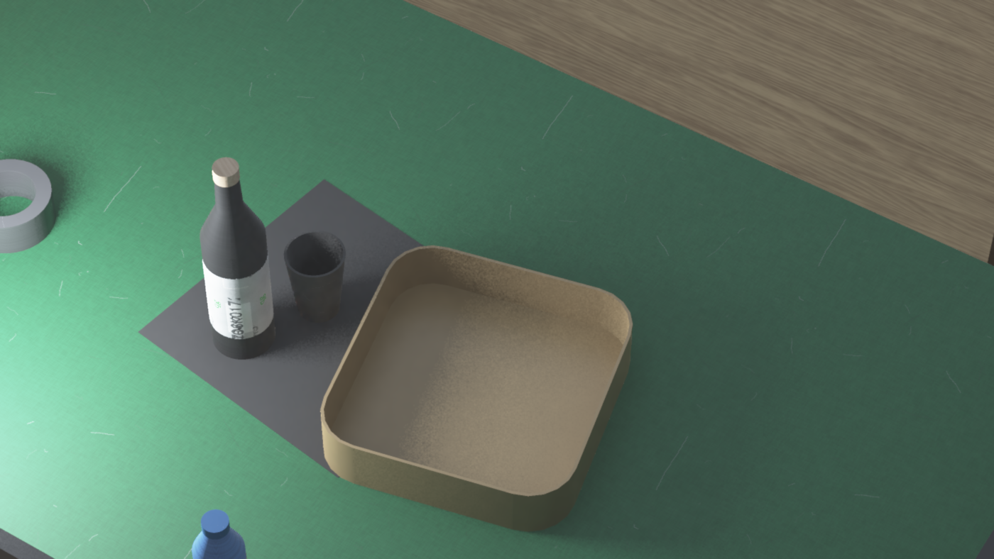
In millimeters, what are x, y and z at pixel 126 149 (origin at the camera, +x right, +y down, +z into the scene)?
(-472, -166, 3475)

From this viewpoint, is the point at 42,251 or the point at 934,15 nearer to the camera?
the point at 42,251

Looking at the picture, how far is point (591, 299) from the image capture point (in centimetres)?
325.2

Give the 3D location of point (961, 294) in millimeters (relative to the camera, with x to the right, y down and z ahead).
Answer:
(567, 19, 3325)

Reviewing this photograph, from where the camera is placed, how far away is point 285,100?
353.1cm

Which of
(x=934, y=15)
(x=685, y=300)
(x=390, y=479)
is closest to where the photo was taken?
(x=390, y=479)

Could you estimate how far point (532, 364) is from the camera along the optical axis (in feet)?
10.659

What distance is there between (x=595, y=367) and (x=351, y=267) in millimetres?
335

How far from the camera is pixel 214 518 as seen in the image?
9.517ft

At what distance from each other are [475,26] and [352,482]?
1552mm

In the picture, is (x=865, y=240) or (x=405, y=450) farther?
(x=865, y=240)

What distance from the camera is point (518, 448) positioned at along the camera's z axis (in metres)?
3.170

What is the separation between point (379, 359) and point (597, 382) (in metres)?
0.262

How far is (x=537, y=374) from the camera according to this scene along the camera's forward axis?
324.0cm

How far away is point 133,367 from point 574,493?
1.833ft

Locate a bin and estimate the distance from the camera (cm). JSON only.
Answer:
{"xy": [478, 387], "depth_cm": 322.7}

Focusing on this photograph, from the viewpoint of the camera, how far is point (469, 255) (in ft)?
10.730

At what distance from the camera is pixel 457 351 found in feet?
10.701
